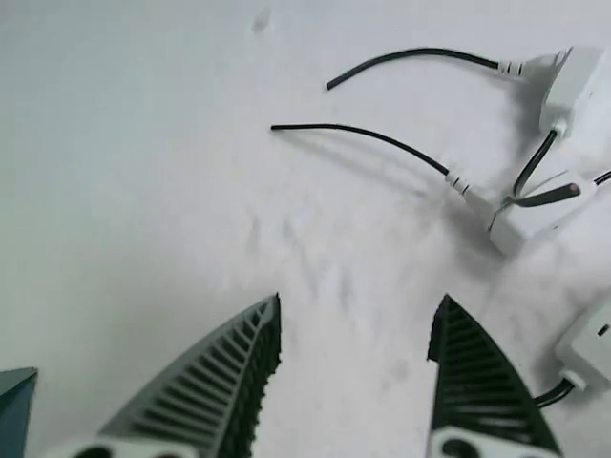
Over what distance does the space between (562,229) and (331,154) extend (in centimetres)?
12.4

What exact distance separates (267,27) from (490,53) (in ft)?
0.464

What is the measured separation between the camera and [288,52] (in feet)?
0.928

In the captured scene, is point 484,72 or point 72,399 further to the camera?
point 484,72

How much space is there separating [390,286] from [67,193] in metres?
0.203

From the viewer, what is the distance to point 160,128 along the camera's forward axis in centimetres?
27.8

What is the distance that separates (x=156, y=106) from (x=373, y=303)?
0.615 feet

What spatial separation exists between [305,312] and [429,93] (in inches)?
5.73

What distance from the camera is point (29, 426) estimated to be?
223 millimetres

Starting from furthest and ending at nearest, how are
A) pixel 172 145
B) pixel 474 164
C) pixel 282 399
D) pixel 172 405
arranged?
pixel 172 145 > pixel 474 164 > pixel 282 399 > pixel 172 405

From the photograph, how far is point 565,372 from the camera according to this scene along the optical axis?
0.189m

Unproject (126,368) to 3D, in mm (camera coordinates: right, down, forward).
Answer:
(-88, 75, 225)

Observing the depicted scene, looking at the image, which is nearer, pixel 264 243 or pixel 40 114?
pixel 264 243

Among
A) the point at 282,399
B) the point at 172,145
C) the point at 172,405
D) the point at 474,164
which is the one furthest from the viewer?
the point at 172,145

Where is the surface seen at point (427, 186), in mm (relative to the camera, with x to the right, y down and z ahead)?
(71, -20, 235)

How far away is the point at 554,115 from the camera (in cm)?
23.0

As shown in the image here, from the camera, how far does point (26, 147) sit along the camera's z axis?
0.289 meters

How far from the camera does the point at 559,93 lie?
0.749ft

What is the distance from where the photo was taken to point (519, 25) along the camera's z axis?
260 millimetres

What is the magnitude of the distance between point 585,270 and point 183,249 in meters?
0.204

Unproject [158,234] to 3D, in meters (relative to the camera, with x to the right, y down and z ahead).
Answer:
(-0.080, 0.006, 0.251)

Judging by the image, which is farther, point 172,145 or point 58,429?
point 172,145

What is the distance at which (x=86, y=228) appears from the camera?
0.260 m
